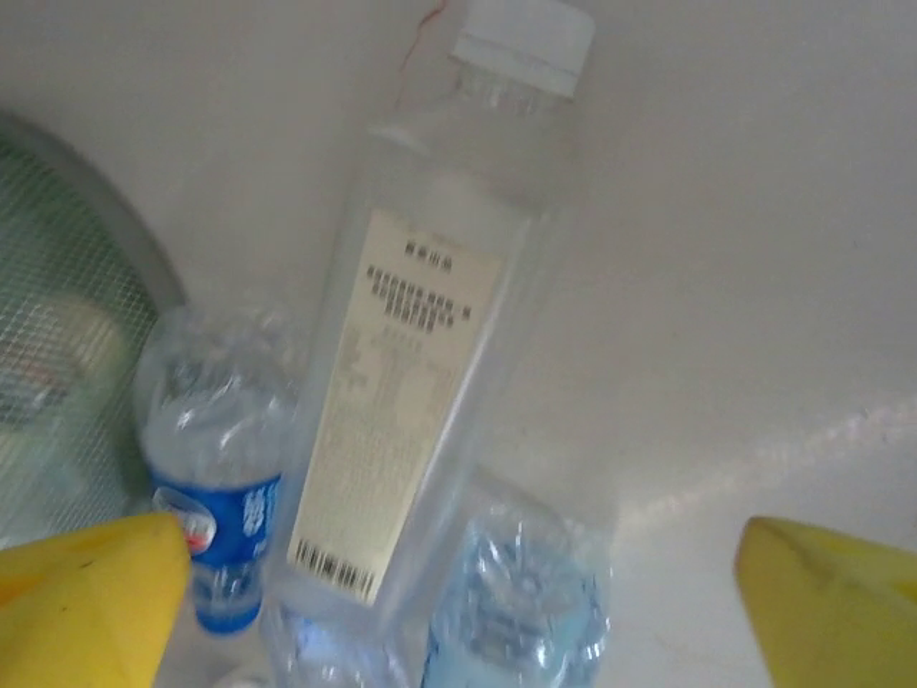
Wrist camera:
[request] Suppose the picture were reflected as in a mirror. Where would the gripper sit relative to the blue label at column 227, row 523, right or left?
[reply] left
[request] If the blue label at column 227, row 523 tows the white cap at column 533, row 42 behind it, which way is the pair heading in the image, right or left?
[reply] left
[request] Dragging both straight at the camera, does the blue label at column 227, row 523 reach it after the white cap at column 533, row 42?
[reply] yes
